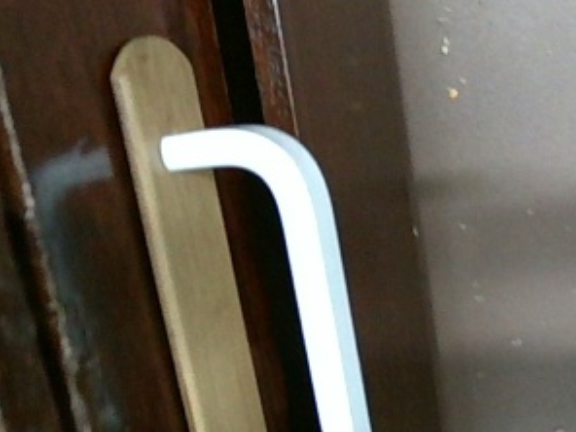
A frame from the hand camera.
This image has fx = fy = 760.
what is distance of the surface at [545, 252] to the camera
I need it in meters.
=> roughly 0.289m
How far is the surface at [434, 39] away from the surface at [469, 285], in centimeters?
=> roughly 10.0cm
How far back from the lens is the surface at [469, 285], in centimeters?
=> roughly 30.4cm
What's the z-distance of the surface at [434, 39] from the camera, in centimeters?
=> roughly 28.9cm
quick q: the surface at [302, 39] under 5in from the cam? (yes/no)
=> no
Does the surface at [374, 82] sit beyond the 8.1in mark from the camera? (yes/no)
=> yes
